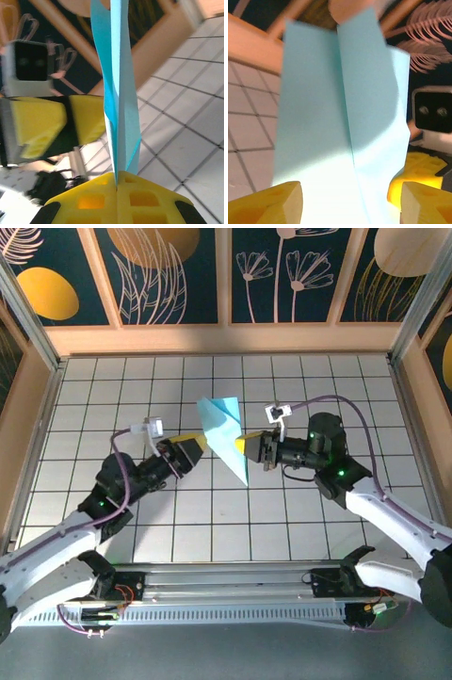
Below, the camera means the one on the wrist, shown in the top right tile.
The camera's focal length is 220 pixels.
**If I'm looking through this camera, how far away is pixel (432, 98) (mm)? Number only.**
210

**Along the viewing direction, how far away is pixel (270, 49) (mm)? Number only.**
729

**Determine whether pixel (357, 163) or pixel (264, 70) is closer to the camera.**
pixel (357, 163)

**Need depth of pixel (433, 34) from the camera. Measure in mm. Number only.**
734

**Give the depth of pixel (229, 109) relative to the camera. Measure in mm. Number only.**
500

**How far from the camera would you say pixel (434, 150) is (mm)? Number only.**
210

